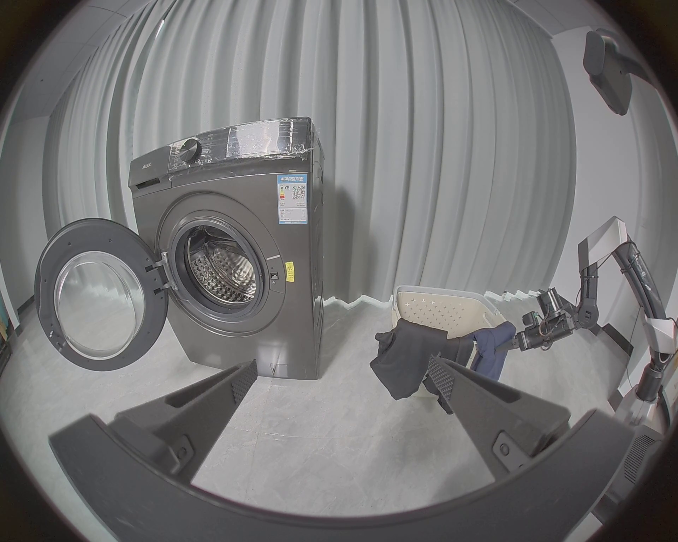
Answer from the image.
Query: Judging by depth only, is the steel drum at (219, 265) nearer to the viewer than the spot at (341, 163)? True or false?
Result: true
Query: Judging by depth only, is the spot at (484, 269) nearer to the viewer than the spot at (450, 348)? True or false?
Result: false
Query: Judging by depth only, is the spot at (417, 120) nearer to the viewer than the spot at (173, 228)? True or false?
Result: false
